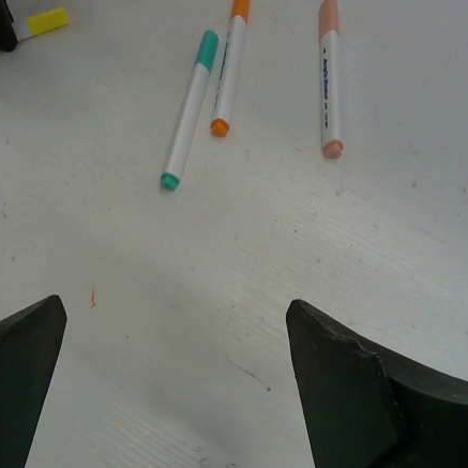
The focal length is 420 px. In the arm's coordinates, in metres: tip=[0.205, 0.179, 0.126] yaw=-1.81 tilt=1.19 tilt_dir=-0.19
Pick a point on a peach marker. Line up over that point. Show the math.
Peach marker: at (331, 123)
Going straight down, the gripper lands at: (201, 344)
Gap right in the image ≈ 0.085 m
Gap up in the image ≈ 0.141 m
Image right, in the arm's axes = (cos(yaw), sin(yaw)) = (cos(-1.81), sin(-1.81)) = (-0.237, -0.972)
Image up, in the arm's axes = (-sin(yaw), cos(yaw)) = (0.972, -0.237)
Move = gap right * image right + gap up * image up = 0.085 * (-0.237, -0.972) + 0.141 * (0.972, -0.237) = (0.117, -0.116) m
New position = tip + move = (0.205, 0.179) + (0.117, -0.116) = (0.322, 0.063) m
Length of the move = sqrt(0.117^2 + (-0.116)^2) = 0.165 m
Already lined up (within 0.02 m)? 0.165 >= 0.02, so no
